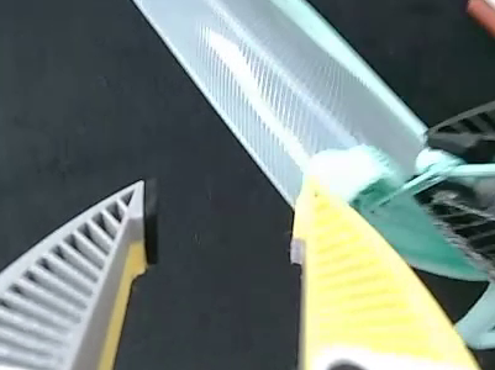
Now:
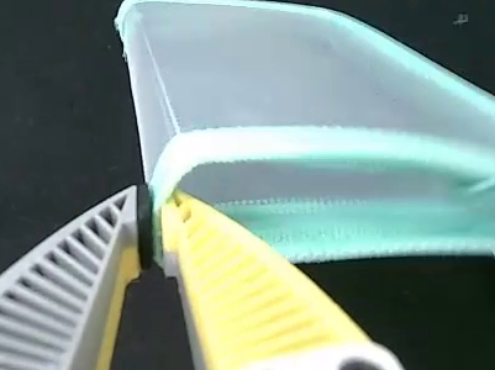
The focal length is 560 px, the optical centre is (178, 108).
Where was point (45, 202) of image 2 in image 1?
[106, 176]
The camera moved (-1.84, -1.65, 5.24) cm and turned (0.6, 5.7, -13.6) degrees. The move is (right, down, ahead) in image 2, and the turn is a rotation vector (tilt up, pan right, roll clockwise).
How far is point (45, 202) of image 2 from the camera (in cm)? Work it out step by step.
Match in image 1: (106, 176)
Lens distortion: small
Without the rotation = (106, 176) rotated by (-0.6, -5.7, 13.6) degrees = (34, 157)
Shift in y = 157 - 202 = -45 px
Pixels from centre = 157 - 108 = 49 px
Depth = (focal length × move down - pixels from centre × move ahead) / shift = (560 × (-1.65) - 49 × 5.24) / (-45) = (-924 - 256.76) / (-45) = -1180.76 / (-45) = 26.2 cm
